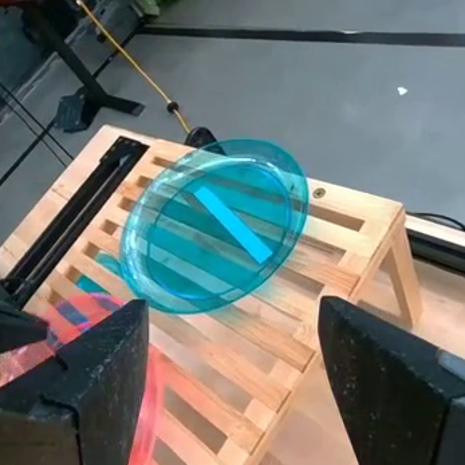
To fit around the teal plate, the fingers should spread 0.155 m.
